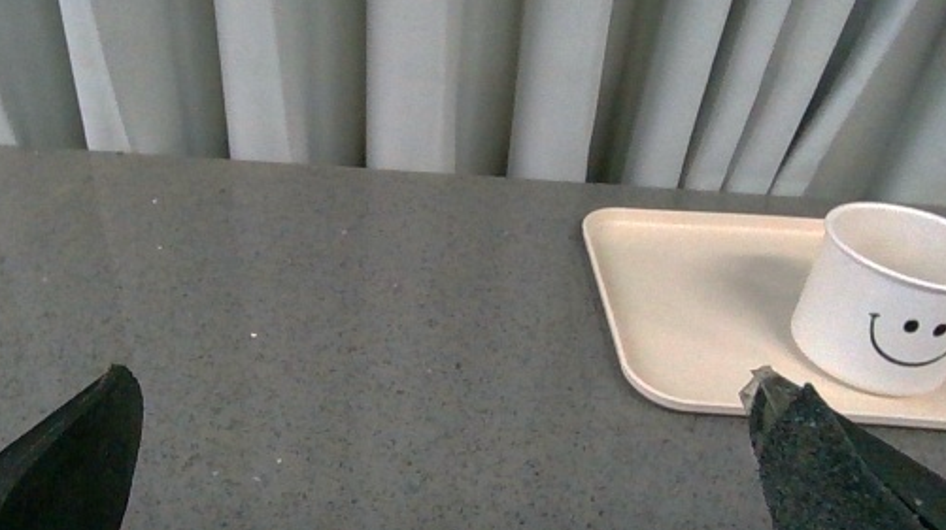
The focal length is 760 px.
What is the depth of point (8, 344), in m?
0.47
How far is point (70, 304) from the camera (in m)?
0.51
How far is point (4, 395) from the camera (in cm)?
43.0
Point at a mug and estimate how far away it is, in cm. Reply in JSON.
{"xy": [886, 310], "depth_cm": 40.2}
